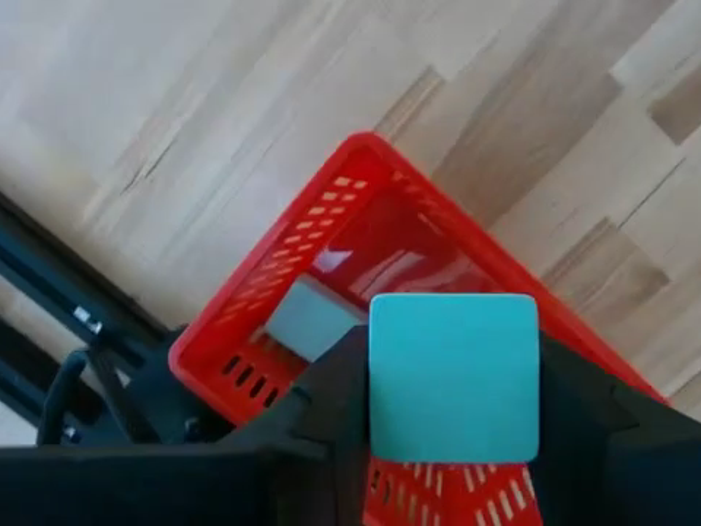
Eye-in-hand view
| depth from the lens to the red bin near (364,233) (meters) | 0.21 |
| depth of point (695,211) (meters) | 0.19 |
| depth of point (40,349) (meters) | 0.25 |
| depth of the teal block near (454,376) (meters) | 0.08 |
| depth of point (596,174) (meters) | 0.19 |
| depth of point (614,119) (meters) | 0.19 |
